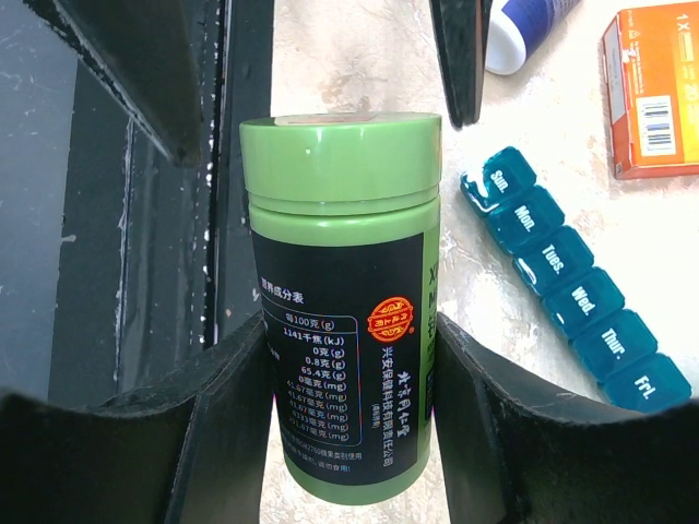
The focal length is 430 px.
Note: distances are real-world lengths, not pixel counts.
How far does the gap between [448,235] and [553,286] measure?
0.071m

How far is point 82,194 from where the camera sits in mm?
309

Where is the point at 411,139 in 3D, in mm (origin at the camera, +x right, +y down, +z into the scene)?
(11, -27, 91)

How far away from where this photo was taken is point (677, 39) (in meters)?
0.249

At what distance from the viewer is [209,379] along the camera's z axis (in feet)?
0.283

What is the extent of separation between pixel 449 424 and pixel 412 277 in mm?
43

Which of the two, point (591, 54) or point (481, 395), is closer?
point (481, 395)

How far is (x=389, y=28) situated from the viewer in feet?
0.985

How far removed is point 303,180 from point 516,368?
61mm

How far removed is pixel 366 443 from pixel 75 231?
11.44 inches

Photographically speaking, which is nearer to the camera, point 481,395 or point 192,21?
point 481,395

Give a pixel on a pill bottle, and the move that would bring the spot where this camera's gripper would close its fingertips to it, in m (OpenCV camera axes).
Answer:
[344,317], offset (-0.002, -0.007, -0.049)

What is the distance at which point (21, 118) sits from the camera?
323 mm

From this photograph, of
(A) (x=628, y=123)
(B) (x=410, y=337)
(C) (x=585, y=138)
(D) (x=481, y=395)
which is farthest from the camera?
(C) (x=585, y=138)

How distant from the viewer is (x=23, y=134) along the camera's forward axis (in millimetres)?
321

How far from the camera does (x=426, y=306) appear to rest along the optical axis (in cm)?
11.1

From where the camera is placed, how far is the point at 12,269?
0.309 meters

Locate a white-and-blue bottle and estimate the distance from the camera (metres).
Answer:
(524, 27), 0.242 metres

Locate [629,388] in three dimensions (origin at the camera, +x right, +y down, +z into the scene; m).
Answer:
(0.150, 0.066, 0.234)

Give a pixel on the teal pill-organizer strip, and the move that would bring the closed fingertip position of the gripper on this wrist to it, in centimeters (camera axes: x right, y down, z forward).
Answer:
[573,289], offset (12.4, -0.6, 9.4)
